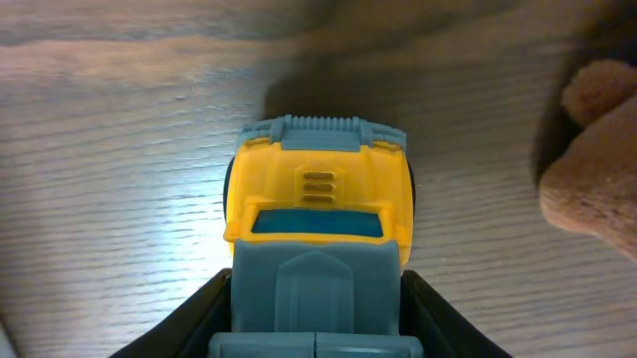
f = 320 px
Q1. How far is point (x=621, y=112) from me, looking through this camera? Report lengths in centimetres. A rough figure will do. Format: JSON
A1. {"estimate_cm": 10}

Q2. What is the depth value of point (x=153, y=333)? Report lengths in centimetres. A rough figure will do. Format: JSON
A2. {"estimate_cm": 6}

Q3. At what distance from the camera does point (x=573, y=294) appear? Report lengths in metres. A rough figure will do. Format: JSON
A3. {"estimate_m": 0.15}

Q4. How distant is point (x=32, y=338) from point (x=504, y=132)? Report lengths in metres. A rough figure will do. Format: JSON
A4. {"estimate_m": 0.24}

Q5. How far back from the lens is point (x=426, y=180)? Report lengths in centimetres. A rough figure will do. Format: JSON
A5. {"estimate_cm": 14}

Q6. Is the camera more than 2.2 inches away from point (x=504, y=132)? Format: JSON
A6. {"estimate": true}

